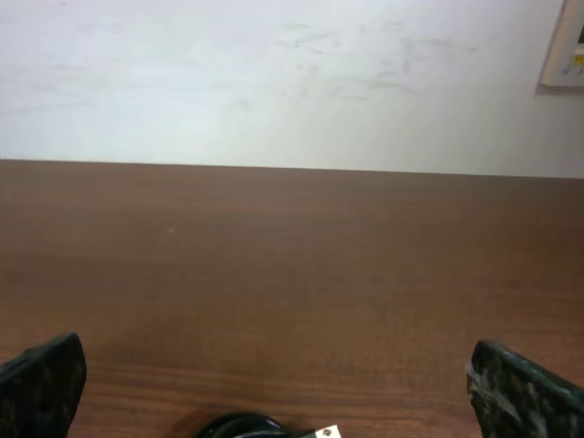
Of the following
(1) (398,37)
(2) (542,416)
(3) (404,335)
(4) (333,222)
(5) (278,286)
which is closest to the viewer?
(2) (542,416)

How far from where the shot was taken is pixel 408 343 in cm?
32.5

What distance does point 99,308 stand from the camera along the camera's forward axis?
0.345m

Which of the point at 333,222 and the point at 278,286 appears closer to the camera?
the point at 278,286

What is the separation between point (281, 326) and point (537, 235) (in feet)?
1.128

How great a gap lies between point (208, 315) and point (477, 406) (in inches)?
10.96

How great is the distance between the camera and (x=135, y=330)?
324mm

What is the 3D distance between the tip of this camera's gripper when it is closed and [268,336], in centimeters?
23.9

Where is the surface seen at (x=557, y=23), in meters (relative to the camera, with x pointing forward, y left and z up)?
(0.517, -0.344, 0.253)

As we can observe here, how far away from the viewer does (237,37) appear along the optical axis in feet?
1.754

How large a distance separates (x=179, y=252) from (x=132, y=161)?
0.276 metres

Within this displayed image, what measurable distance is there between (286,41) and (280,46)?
0.034 feet

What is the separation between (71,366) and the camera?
86 mm

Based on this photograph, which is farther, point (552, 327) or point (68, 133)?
point (68, 133)

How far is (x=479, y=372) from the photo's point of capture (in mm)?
92

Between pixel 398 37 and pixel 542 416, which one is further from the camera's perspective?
pixel 398 37

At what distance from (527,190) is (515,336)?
332 millimetres

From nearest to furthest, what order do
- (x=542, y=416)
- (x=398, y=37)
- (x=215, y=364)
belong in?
1. (x=542, y=416)
2. (x=215, y=364)
3. (x=398, y=37)

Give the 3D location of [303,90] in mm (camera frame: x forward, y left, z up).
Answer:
(568, -16, 185)

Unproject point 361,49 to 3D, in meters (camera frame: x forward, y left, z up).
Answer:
(0.539, -0.095, 0.232)

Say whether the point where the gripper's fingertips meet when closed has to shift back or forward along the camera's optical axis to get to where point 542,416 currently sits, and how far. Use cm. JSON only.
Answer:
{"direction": "back", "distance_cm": 2.4}

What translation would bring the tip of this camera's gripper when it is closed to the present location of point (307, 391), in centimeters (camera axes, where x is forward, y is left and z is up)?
(18.7, -1.4, -8.8)

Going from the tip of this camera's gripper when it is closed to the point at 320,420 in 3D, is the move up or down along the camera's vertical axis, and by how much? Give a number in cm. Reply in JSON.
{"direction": "down", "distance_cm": 10.0}

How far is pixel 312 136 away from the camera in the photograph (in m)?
0.602

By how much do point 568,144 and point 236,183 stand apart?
0.500 metres

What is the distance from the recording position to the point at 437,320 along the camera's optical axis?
0.348 m

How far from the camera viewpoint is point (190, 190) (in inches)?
21.83
